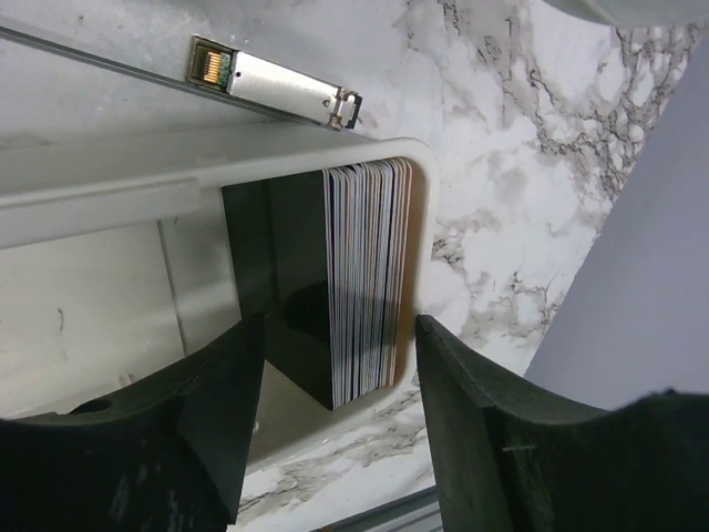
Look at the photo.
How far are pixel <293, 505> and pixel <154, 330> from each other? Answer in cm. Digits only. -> 16.6
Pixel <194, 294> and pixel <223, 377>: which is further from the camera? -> pixel <194, 294>
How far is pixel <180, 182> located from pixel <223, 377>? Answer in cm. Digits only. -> 4.6
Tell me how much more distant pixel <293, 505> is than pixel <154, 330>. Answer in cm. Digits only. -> 10.6
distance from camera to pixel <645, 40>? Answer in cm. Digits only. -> 25.9
